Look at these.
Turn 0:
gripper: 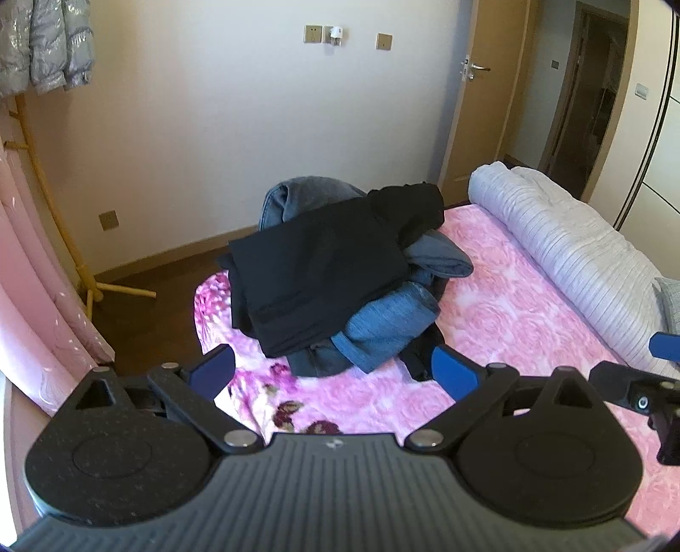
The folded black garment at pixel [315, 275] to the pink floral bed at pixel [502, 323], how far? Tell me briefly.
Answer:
Straight line: 0.453 m.
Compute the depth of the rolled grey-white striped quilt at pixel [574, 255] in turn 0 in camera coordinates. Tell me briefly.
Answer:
Roughly 0.697 m from the viewpoint.
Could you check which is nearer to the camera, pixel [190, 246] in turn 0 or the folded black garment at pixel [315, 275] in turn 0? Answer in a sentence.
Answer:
That's the folded black garment at pixel [315, 275] in turn 0.
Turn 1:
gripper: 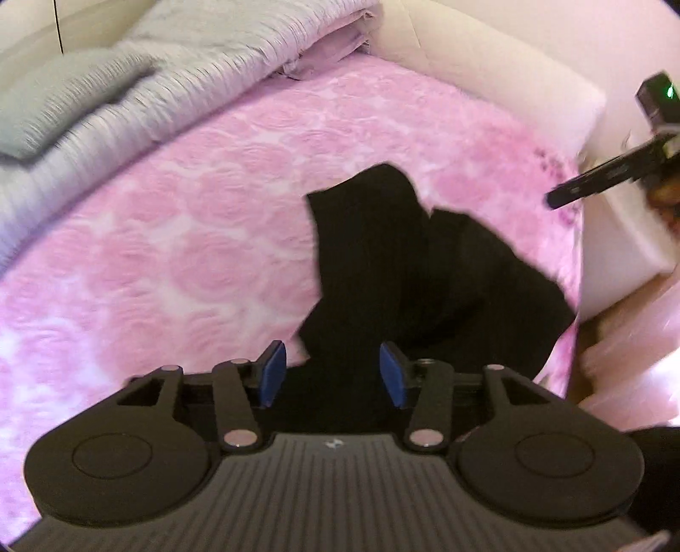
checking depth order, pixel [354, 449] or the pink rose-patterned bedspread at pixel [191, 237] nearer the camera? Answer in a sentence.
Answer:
That's pixel [354, 449].
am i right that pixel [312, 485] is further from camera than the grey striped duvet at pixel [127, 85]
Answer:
no
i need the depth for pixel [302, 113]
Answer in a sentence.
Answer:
The camera is 0.633 m from pixel [302, 113].
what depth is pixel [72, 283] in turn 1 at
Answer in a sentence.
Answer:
It's 0.343 m away.
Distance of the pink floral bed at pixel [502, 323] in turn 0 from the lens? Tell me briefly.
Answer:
About 0.661 m.
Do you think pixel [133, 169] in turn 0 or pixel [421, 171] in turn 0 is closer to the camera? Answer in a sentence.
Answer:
Pretty sure it's pixel [133, 169] in turn 0.
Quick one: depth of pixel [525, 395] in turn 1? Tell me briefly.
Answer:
Depth: 0.080 m.
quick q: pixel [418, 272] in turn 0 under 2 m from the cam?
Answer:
yes
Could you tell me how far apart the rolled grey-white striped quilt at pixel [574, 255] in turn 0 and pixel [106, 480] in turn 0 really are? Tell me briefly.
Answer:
Around 0.967 m, point to point.
